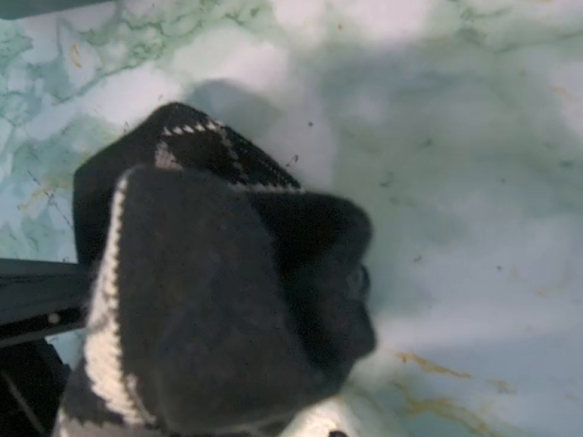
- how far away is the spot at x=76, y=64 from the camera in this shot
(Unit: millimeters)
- 171 mm
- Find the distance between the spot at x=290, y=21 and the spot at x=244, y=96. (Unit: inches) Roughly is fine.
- 1 in
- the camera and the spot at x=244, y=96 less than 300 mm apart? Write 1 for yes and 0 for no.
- 1
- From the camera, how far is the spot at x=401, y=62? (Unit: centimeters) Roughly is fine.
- 11 cm
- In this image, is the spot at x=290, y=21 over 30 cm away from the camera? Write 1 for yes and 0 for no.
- 0
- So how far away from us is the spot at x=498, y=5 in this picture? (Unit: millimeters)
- 105 mm
